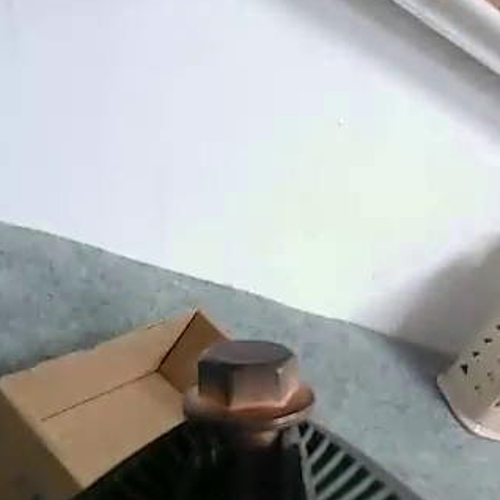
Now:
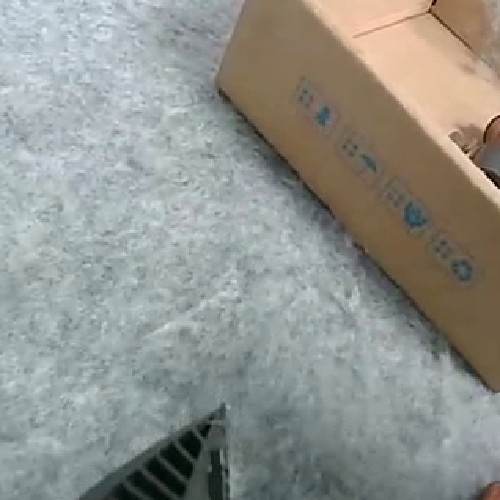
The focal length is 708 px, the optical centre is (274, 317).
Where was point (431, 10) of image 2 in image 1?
[159, 369]
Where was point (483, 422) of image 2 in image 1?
out of view
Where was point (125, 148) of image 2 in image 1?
out of view
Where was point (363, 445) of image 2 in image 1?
out of view
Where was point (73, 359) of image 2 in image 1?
out of view
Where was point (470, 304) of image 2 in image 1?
out of view
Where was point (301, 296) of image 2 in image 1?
out of view
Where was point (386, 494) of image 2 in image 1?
out of view
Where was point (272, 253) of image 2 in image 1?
out of view
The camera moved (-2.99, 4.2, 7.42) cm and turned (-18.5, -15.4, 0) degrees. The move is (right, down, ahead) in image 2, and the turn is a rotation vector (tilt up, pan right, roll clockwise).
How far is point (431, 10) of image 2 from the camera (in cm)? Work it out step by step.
Match in image 1: (159, 369)
Lens distortion: small
Corrected for the turn = (159, 369) rotated by (18.5, 15.4, 0) degrees = (352, 136)
Shift in y = 136 − 10 = 126 px
Pixels from centre = 136 − 317 = -181 px
Depth = (focal length × move down − pixels from centre × move ahead) / shift = (708 × 4.2 − (-181) × 7.42) / 126 = (2973.6 − (-1343.02)) / 126 = 4316.62 / 126 = 34.3 cm
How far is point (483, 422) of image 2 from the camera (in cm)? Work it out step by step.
Match in image 1: out of view, so can't triangulate
Depth ≈ 22.7 cm
